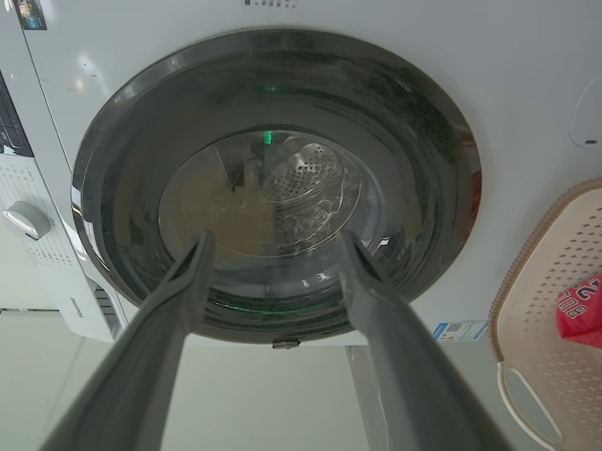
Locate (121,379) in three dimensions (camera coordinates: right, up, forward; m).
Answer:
(-0.038, -0.033, 0.062)

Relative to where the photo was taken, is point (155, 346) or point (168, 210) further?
point (168, 210)

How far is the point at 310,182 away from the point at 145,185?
0.215 m

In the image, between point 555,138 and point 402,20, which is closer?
point 402,20

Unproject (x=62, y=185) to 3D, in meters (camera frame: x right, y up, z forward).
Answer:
(-0.313, 0.053, 0.374)

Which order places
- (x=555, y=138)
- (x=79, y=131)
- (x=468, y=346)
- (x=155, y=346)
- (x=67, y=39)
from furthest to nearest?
(x=468, y=346) > (x=555, y=138) > (x=79, y=131) > (x=67, y=39) > (x=155, y=346)

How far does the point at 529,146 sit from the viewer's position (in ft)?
1.342

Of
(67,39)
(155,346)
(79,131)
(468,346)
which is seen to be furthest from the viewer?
(468,346)

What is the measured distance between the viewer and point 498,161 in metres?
0.415

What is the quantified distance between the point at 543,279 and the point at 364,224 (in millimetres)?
267

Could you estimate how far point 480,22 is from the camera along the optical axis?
313mm

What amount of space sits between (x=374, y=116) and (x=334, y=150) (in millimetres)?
71

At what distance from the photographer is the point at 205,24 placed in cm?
27.3

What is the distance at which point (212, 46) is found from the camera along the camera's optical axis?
0.865 feet

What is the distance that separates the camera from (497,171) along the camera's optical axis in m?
0.424

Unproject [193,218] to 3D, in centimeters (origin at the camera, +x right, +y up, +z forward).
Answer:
(-15.1, 1.0, 42.3)

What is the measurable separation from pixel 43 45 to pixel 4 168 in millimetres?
192

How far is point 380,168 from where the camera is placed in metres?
0.359

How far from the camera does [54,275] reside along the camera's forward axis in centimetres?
47.2

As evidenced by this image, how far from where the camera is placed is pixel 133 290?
16.57 inches

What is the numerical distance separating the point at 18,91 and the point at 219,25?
0.240 meters

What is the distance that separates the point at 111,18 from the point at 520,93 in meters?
0.432

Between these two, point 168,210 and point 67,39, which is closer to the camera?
point 67,39
